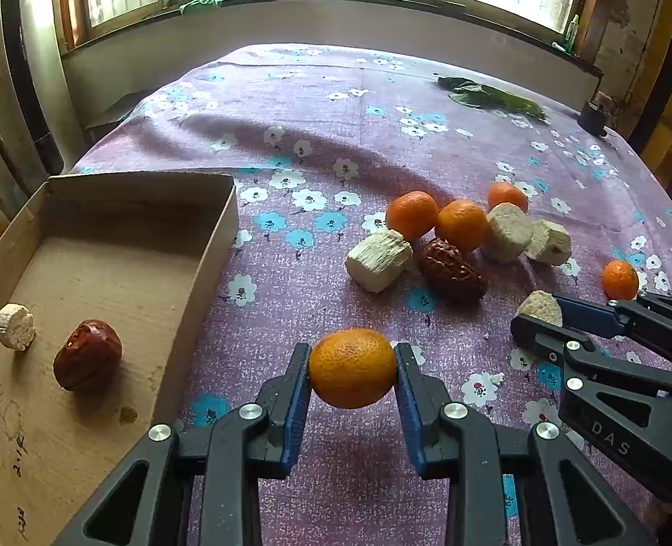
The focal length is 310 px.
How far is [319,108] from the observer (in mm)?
323

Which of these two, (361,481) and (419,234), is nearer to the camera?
(361,481)

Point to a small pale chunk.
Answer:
(14, 326)

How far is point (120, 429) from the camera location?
115mm

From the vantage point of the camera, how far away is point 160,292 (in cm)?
16.6

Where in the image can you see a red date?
(86,355)

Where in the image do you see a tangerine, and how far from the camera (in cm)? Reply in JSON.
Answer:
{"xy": [352, 367], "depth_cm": 10.1}

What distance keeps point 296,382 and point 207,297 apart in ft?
0.291

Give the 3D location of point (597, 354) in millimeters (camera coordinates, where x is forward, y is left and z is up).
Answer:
(97, -116, -37)

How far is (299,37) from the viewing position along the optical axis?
96.5 centimetres

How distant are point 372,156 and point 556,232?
0.149 meters

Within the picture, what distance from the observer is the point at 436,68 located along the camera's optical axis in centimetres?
46.7

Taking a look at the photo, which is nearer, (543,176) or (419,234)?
(419,234)

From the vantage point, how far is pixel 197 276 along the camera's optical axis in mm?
135

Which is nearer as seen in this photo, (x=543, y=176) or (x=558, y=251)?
(x=558, y=251)

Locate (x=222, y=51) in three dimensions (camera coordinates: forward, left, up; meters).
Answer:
(1.022, 0.508, 0.956)

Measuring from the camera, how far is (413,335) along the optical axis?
0.161 meters

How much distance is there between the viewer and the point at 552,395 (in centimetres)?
13.6

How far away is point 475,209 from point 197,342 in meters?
0.181

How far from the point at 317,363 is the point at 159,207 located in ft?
0.565

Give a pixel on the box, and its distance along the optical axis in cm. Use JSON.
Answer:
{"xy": [213, 254], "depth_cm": 15.7}

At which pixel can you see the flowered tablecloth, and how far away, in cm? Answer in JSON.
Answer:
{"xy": [303, 144], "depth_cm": 24.3}
